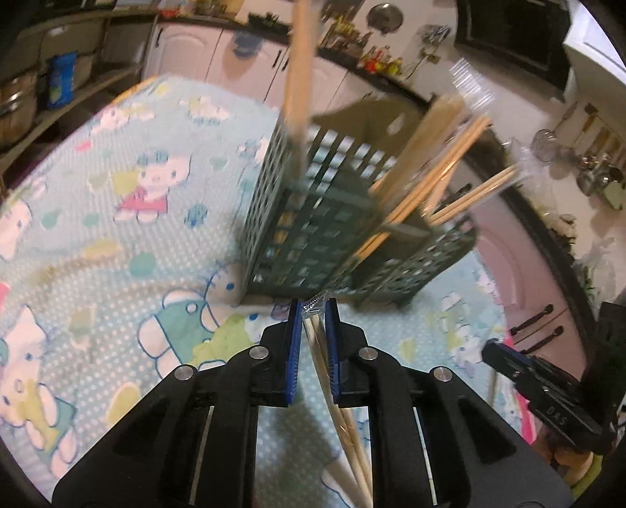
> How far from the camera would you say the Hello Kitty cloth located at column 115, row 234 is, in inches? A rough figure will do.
Around 6in.
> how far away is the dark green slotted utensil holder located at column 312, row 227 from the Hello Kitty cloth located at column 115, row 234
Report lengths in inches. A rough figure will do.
Around 7in.
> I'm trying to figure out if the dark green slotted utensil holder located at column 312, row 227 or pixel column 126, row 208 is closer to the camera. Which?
The dark green slotted utensil holder located at column 312, row 227.
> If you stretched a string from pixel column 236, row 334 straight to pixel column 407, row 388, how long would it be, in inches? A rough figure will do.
Around 5in.
